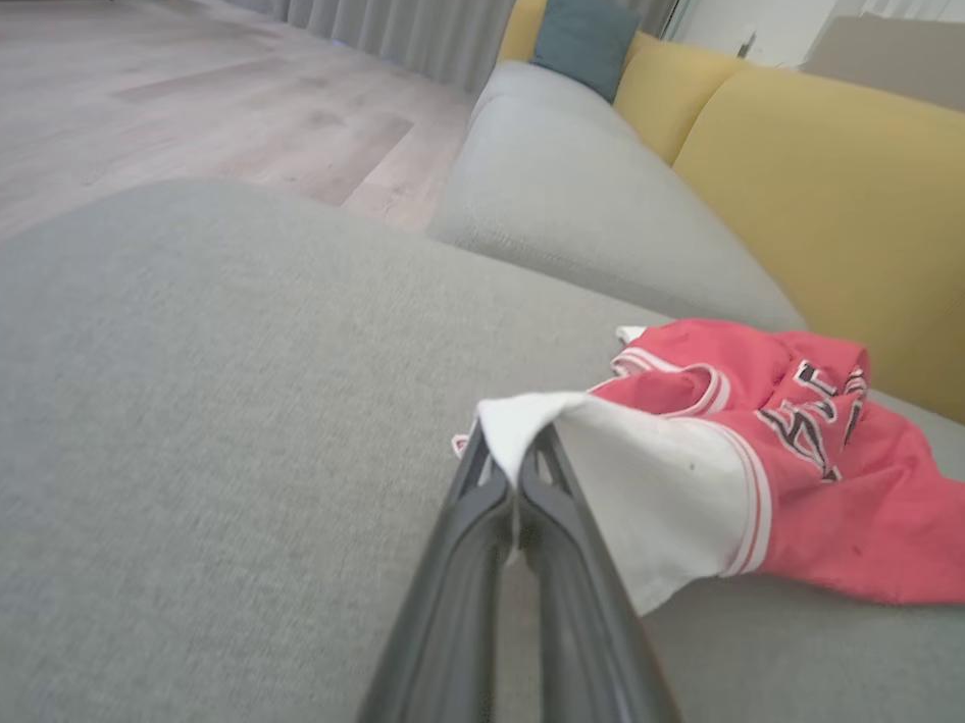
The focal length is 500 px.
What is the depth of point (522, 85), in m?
1.657
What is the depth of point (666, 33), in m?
3.061
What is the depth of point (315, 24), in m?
3.125
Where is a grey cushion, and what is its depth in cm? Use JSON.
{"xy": [173, 388], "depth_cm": 21.1}
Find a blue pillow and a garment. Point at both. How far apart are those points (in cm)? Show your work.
Blue pillow: pixel (587, 31), depth ≈ 233.8 cm
Garment: pixel (876, 535), depth ≈ 27.1 cm
Gap across the image ≈ 175.1 cm
Depth gap = 233.8 - 27.1 = 206.7 cm
Total distance = √(gap across the image² + depth gap²) = √(175.1² + 206.7²) = 270.9 cm
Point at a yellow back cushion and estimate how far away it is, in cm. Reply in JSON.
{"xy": [954, 240], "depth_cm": 59.7}
